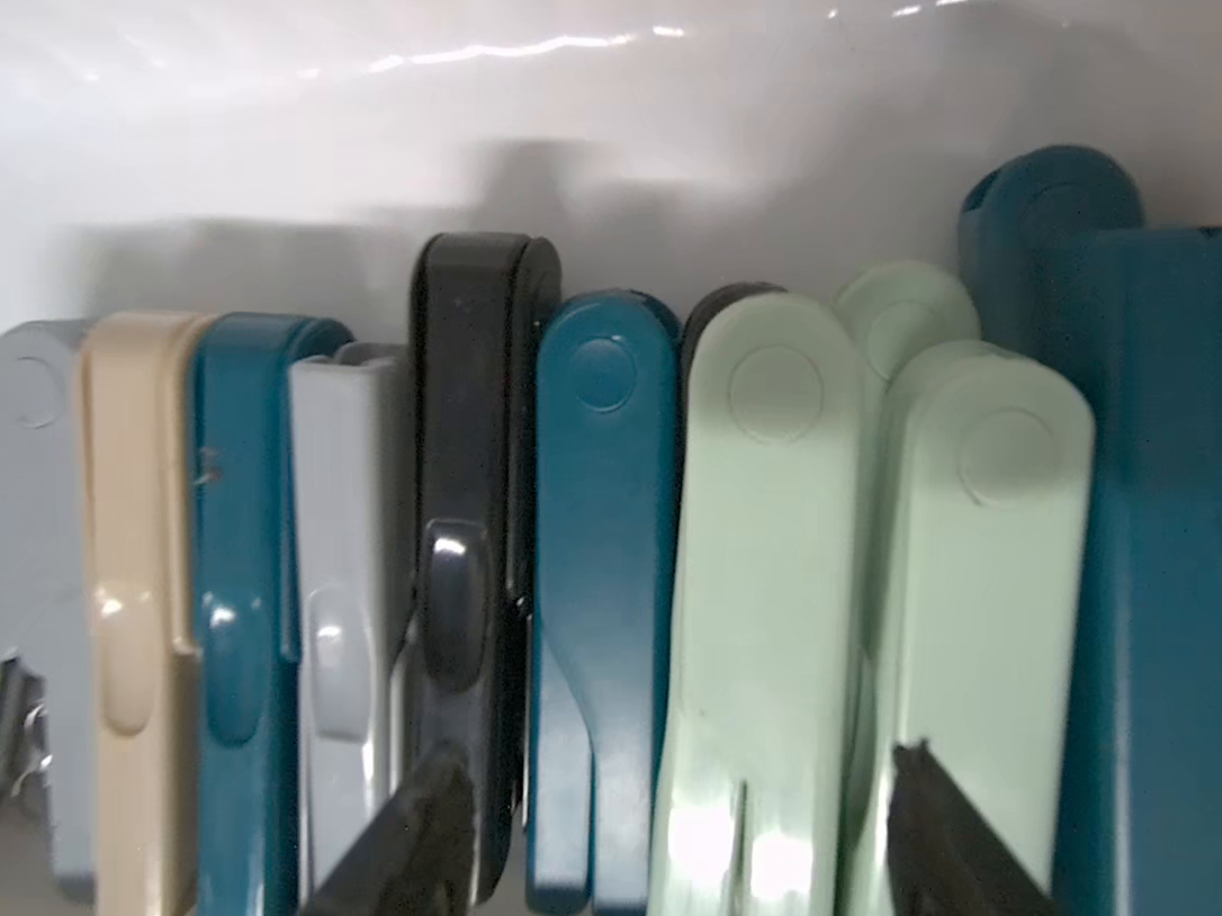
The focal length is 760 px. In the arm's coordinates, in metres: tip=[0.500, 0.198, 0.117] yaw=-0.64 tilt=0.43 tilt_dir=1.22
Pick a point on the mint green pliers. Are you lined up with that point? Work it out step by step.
Mint green pliers: at (758, 549)
Going straight down, the gripper lands at: (725, 632)
Gap right in the image ~ 0.005 m
Gap up in the image ~ 0.015 m
Image right, in the arm's axes = (cos(yaw), sin(yaw)) = (cos(-0.64), sin(-0.64)) = (0.802, -0.597)
Image up, in the arm's axes = (-sin(yaw), cos(yaw)) = (0.597, 0.802)
Move = gap right * image right + gap up * image up = 0.005 * (0.802, -0.597) + 0.015 * (0.597, 0.802) = (0.013, 0.009) m
Target = tip + move = (0.500, 0.198) + (0.013, 0.009) = (0.513, 0.207) m
Length of the move = sqrt(0.013**2 + 0.009**2) = 0.016 m
Lined up (within 0.02 m)? 0.016 < 0.02, so yes
